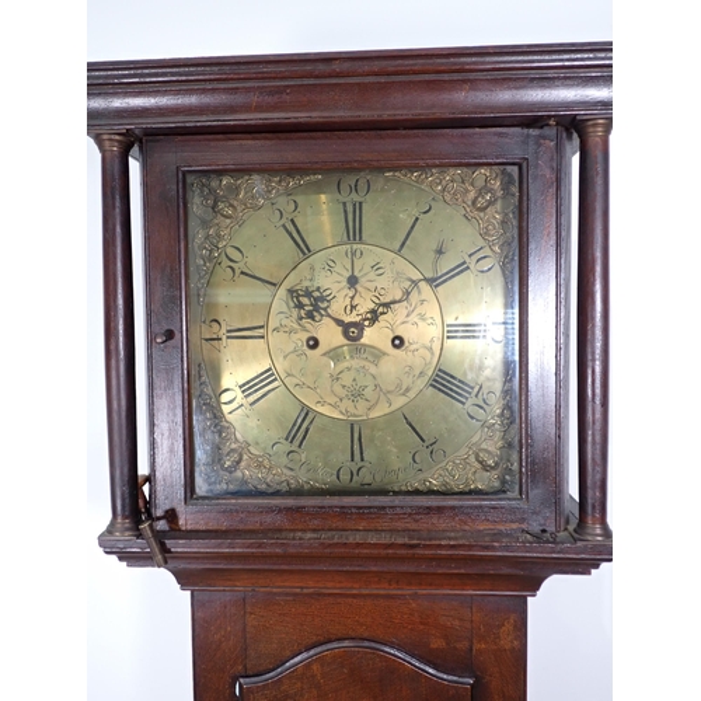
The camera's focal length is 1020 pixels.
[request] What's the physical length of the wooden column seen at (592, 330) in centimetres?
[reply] Maybe 38.1 cm.
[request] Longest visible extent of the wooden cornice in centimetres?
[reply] close to 47.4 cm
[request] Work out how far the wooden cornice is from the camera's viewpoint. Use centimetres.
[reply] 92.8 cm.
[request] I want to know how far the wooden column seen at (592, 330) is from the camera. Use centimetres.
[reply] About 93.4 cm from the camera.
